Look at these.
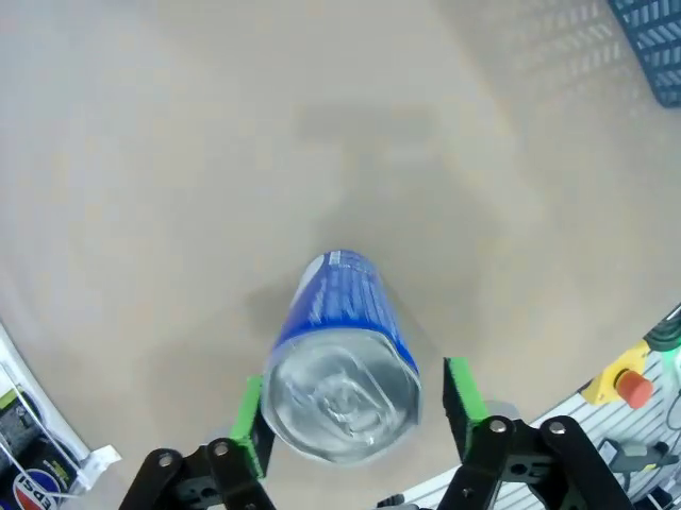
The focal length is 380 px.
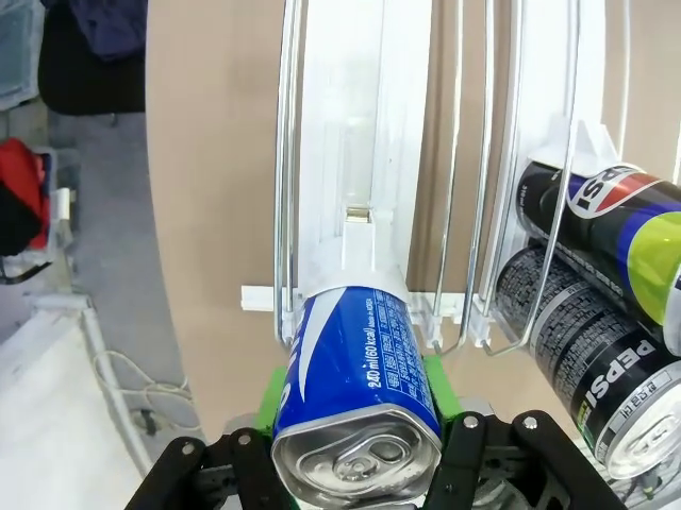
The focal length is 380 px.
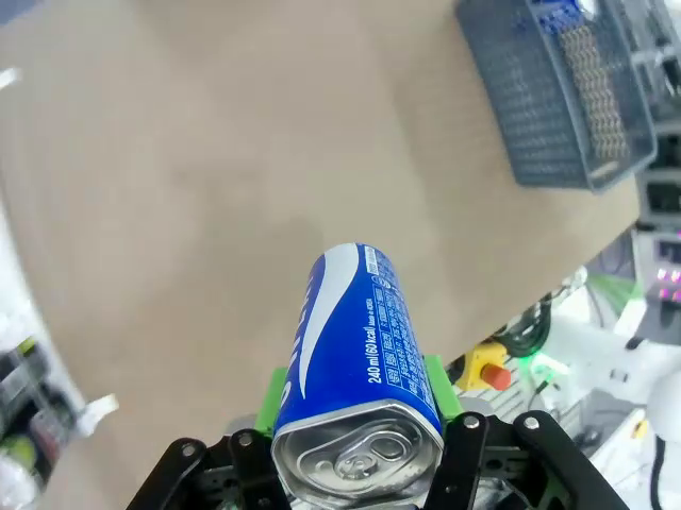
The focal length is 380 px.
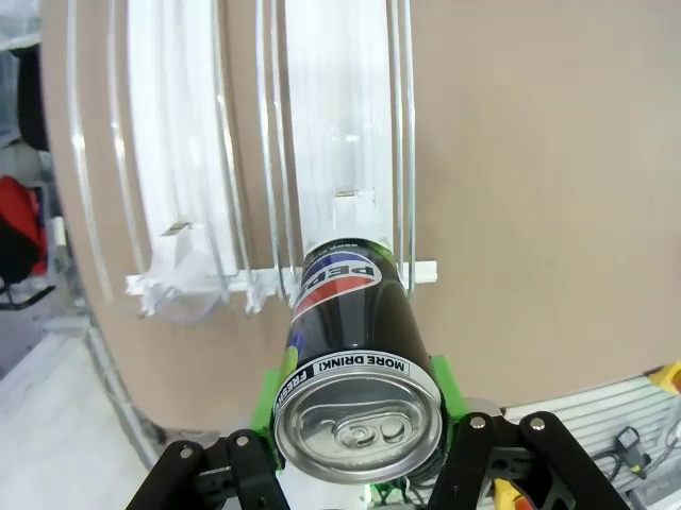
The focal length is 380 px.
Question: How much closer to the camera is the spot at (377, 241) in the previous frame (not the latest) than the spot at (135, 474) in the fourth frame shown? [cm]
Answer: 110.2 centimetres.

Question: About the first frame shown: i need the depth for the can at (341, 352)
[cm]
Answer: 11.2 centimetres.

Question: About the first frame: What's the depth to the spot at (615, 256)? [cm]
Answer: 24.6 centimetres.

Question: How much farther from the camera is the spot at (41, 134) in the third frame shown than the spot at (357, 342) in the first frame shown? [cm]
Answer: 16.3 centimetres.

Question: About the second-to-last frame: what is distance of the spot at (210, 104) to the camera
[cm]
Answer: 33.6 centimetres.

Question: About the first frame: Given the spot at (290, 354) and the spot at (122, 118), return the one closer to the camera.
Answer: The spot at (290, 354).

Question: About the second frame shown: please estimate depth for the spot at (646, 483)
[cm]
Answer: 55.4 centimetres.

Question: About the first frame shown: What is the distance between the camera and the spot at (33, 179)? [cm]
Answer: 21.5 centimetres.

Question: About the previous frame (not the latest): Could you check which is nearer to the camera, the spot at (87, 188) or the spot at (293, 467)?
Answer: The spot at (293, 467).

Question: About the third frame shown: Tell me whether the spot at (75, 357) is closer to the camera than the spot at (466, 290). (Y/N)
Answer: Y.

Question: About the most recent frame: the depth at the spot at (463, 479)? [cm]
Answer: 8.2 centimetres.

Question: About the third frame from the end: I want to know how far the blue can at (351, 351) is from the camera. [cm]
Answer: 11.7 centimetres.

